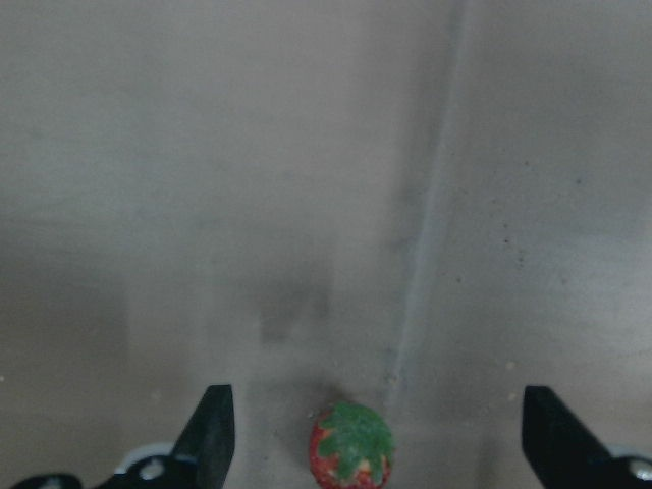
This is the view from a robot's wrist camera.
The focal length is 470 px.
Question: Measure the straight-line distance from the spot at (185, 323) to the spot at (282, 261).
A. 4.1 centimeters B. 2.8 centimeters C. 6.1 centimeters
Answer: A. 4.1 centimeters

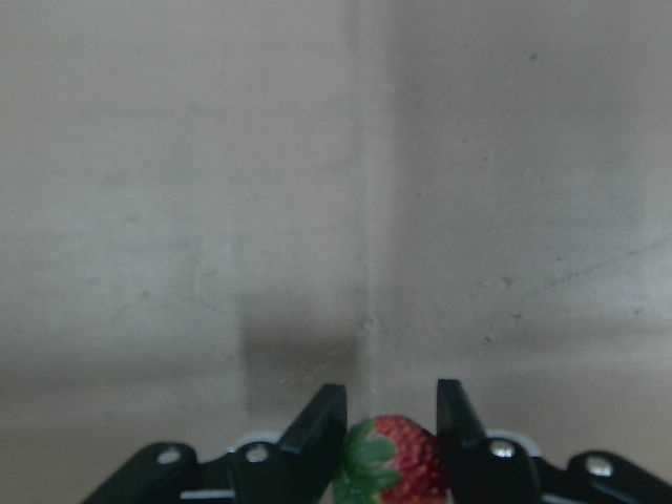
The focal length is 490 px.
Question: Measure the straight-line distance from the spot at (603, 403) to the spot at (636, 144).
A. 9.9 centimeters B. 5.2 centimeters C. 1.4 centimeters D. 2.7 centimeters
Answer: A. 9.9 centimeters

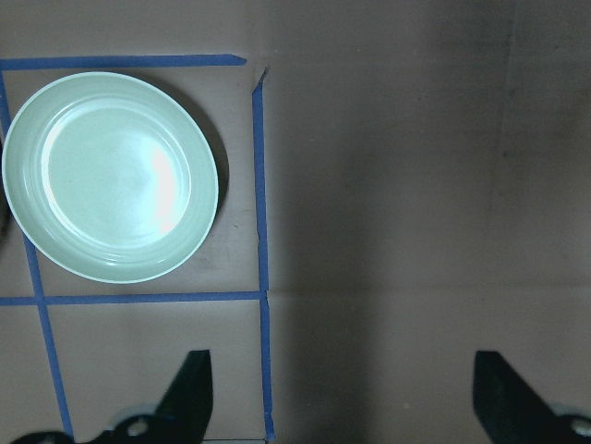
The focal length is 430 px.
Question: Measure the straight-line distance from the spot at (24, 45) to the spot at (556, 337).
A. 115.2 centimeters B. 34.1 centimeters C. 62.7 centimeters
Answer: C. 62.7 centimeters

